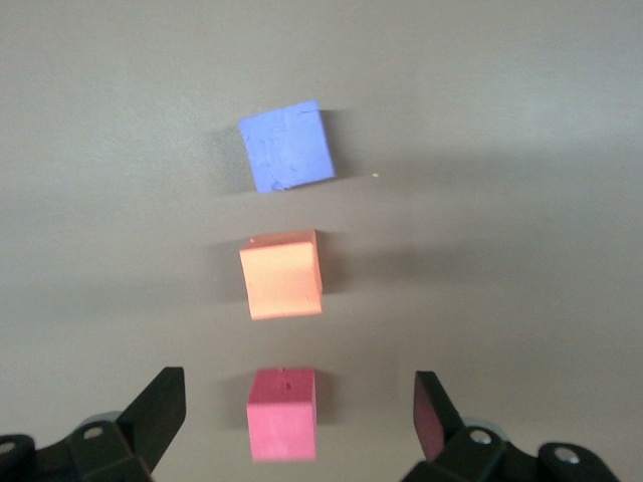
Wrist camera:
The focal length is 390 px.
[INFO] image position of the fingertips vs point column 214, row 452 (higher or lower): Higher.
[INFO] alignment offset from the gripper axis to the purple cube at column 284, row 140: Left by 2.0cm and up by 13.1cm.
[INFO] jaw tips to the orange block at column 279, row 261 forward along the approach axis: 15.3cm.
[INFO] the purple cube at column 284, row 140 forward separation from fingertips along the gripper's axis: 14.5cm.
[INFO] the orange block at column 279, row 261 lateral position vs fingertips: Left by 2.6cm.
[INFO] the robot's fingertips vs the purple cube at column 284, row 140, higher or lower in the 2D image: Lower.
